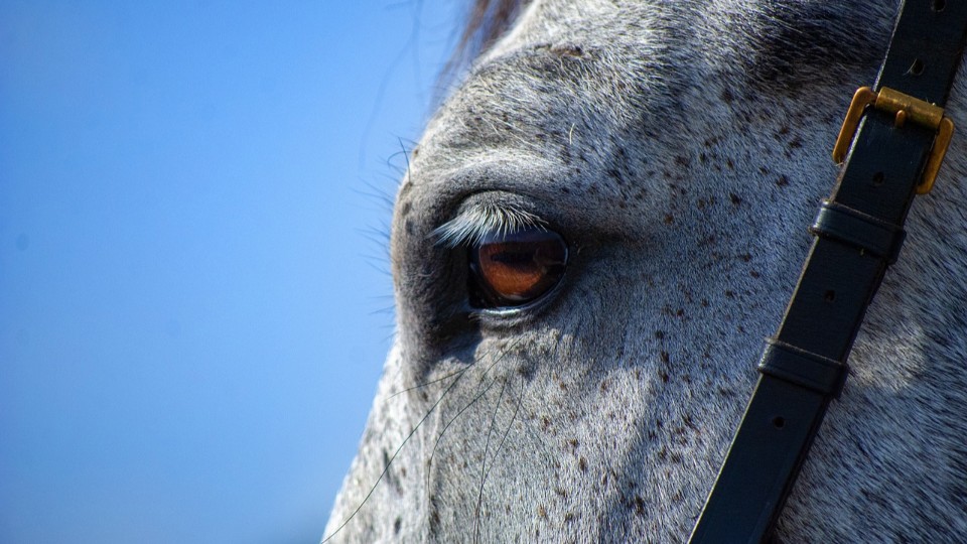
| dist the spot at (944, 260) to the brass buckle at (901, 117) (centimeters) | 4 |
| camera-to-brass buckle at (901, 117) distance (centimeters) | 33 |
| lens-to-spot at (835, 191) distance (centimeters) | 34 |
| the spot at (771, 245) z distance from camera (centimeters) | 35 |
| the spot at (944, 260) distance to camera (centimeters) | 34 |
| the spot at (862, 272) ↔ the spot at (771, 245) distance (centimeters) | 3 |
